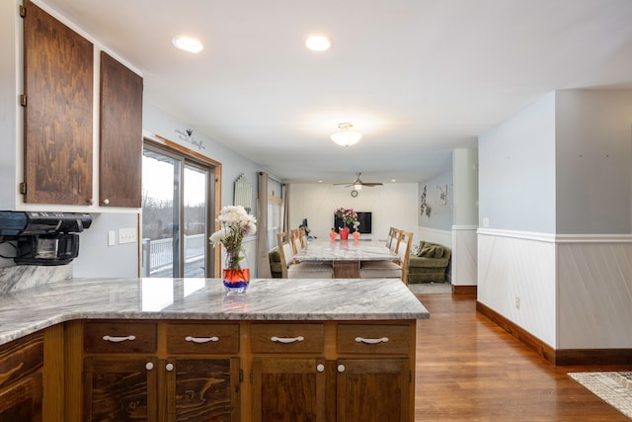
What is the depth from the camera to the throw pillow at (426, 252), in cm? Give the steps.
Edge pixels: (417, 253), (436, 253)
Physical span parallel to the image plane ~ 36.1 cm
Span in the image = 436 - 417 = 19 px
Focal length ~ 340 px
Depth = focal length * physical span / span in the image = 340 * 36.1 / 19 = 646.0 cm
